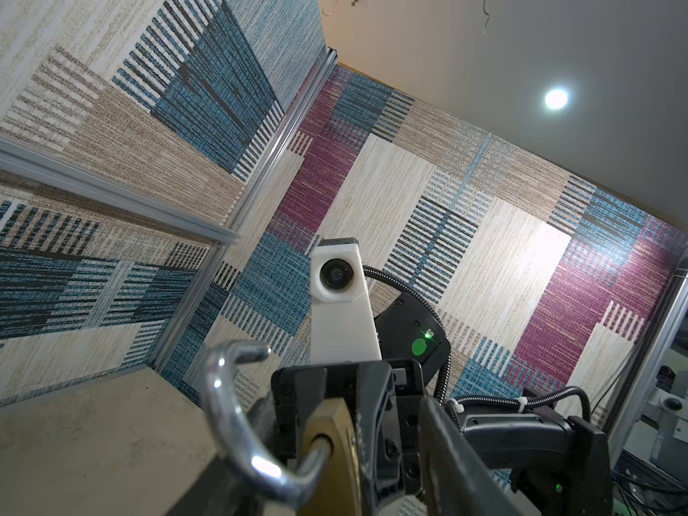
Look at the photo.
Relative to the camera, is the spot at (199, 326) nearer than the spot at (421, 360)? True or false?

False.

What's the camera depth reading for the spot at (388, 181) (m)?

0.767 metres.

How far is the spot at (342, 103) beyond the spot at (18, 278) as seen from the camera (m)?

0.375 metres.

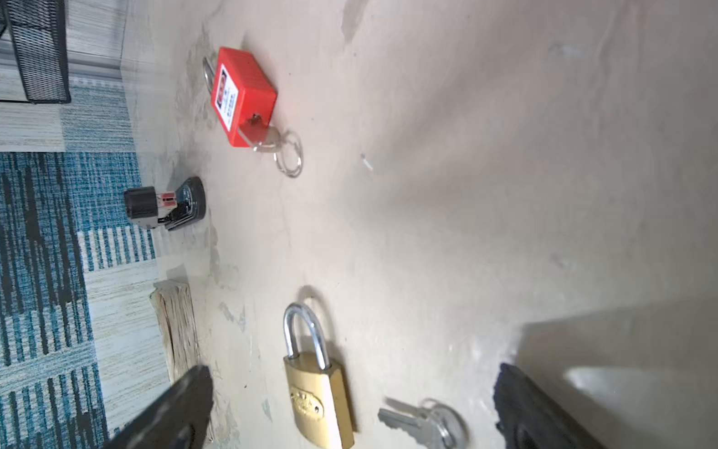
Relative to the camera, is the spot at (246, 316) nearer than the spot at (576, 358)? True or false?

False.

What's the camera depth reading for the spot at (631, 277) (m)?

0.078 metres.

